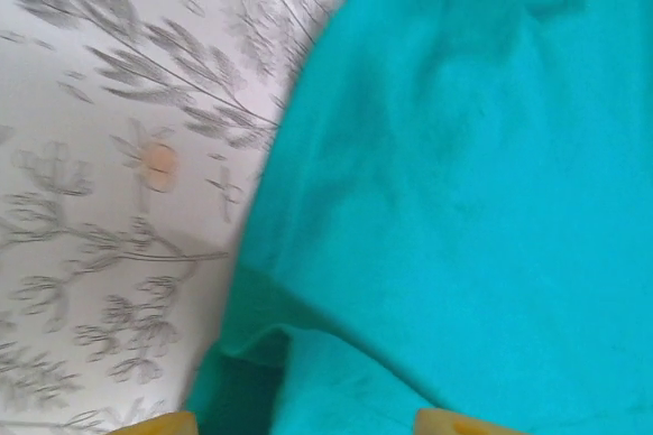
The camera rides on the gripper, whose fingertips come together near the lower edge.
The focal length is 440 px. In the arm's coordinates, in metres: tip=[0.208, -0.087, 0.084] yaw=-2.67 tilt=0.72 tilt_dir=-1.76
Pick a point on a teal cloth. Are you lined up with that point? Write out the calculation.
Teal cloth: at (447, 252)
Going straight down, the gripper lands at: (212, 383)
Error right in the image ≈ 0.109 m
Error up in the image ≈ 0.051 m
Image right, in the arm's axes = (cos(yaw), sin(yaw)) = (cos(-2.67), sin(-2.67)) = (-0.891, -0.454)
Image up, in the arm's axes = (-sin(yaw), cos(yaw)) = (0.454, -0.891)
Move = error right * image right + error up * image up = 0.109 * (-0.891, -0.454) + 0.051 * (0.454, -0.891) = (-0.074, -0.095) m
Target = tip + move = (0.208, -0.087) + (-0.074, -0.095) = (0.134, -0.182) m
Distance to move = sqrt((-0.074)^2 + (-0.095)^2) = 0.120 m
Lined up (within 0.02 m)? 0.120 >= 0.02, so no
